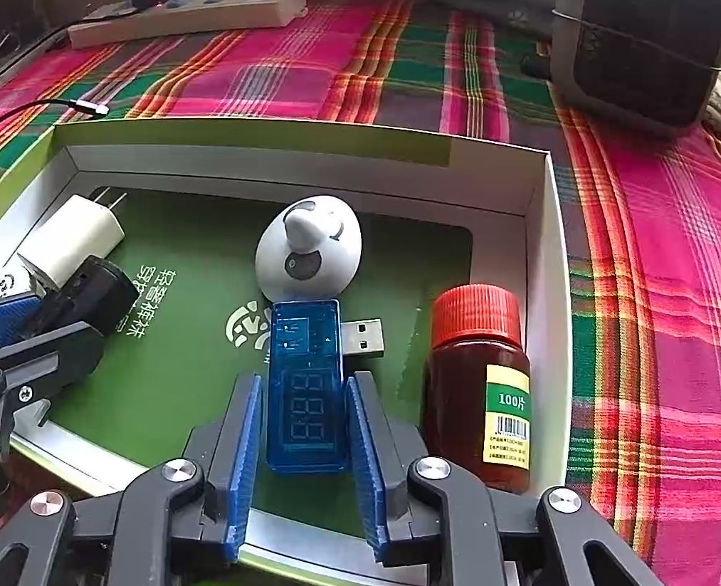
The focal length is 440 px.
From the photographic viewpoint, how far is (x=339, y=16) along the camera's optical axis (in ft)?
1.099

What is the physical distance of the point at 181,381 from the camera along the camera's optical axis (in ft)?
0.447

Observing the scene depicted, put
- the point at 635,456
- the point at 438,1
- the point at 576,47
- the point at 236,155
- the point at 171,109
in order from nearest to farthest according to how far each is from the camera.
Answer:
1. the point at 635,456
2. the point at 236,155
3. the point at 576,47
4. the point at 171,109
5. the point at 438,1

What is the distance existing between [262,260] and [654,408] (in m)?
0.154

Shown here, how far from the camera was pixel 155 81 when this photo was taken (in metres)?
0.261

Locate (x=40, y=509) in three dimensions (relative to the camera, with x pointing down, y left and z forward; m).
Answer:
(0.040, 0.055, 0.055)

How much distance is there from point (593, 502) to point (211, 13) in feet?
1.381

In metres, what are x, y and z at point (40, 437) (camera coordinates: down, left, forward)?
(0.054, 0.112, 0.120)

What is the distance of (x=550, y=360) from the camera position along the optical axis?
11.5 centimetres

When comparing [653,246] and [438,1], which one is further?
[438,1]

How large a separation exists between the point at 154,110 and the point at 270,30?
141 mm

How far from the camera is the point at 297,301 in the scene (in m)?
0.135

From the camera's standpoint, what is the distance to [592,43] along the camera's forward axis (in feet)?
0.663

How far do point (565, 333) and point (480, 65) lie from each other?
0.241 meters

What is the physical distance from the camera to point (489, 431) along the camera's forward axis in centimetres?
9.8

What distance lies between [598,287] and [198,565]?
0.552 feet

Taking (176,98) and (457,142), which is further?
(176,98)

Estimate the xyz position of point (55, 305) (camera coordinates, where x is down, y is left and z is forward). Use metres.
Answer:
(0.005, 0.106, 0.128)

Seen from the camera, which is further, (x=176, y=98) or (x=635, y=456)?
(x=176, y=98)

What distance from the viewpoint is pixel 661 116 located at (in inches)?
8.42

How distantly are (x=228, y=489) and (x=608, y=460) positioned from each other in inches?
4.71

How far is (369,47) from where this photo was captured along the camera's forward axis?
0.951 ft

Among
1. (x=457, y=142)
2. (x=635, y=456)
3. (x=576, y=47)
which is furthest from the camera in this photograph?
(x=576, y=47)
